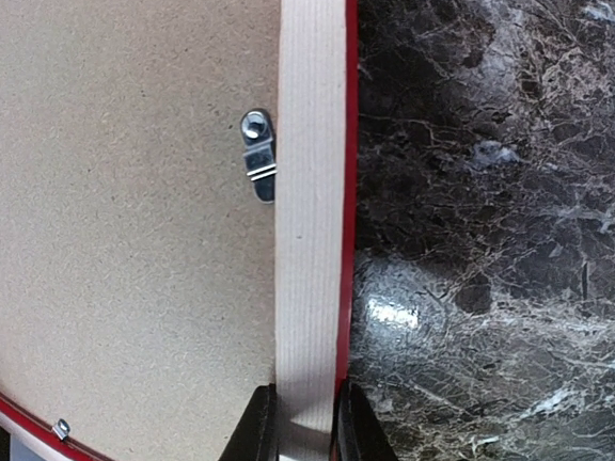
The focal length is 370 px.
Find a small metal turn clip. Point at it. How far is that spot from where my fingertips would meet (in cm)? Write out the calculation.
Where the fingertips would meet: pixel (307, 400), depth: about 9.4 cm
Small metal turn clip: pixel (257, 156), depth: about 11.9 cm
Ahead = object depth - fingertip depth = 11.9 - 9.4 = 2.5 cm
Right of the fingertips: about -1.6 cm
Down from the fingertips: about -7.1 cm
Straight-line distance = sqrt(ahead^2 + right^2 + down^2) = sqrt(2.5^2 + (-1.6)^2 + (-7.1)^2) = 7.7 cm
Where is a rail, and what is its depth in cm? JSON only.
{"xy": [311, 172], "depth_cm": 7.4}
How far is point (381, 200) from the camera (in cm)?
13.0
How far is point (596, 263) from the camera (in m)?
0.114
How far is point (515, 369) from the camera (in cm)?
13.3
